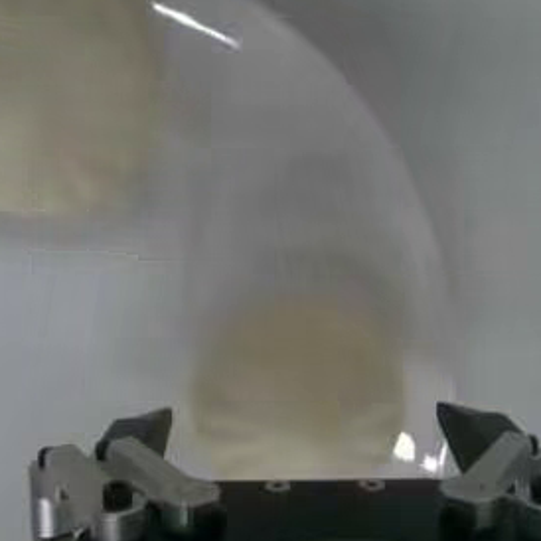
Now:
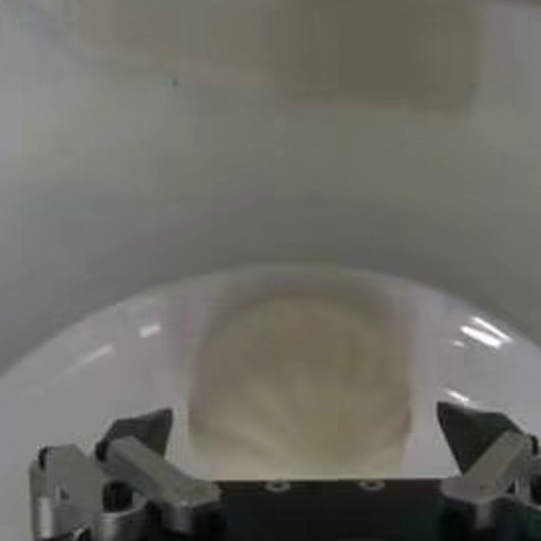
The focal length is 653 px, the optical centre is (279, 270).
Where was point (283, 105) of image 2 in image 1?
out of view
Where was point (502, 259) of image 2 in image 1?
out of view
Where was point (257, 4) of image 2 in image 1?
out of view
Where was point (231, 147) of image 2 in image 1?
out of view
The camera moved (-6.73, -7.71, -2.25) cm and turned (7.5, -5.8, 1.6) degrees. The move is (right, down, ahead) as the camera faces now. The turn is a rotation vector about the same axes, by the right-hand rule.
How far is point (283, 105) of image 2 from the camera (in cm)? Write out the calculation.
In image 1: out of view, so can't triangulate
Estimated depth: about 25.8 cm
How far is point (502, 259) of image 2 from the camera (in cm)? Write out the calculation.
In image 1: out of view, so can't triangulate
Estimated depth: about 27.4 cm
